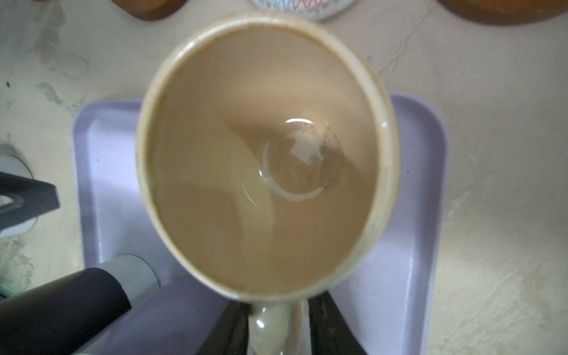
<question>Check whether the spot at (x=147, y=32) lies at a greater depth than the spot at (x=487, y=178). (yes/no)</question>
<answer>yes</answer>
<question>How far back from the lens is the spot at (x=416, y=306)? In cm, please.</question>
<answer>about 14.3 cm</answer>
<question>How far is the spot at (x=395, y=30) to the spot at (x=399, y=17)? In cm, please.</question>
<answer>about 0.7 cm</answer>
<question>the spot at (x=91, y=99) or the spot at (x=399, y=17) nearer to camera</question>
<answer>the spot at (x=399, y=17)</answer>
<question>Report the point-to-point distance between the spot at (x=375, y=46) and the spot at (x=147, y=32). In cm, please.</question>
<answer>about 19.1 cm</answer>
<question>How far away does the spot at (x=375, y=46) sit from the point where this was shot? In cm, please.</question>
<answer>about 13.3 cm</answer>
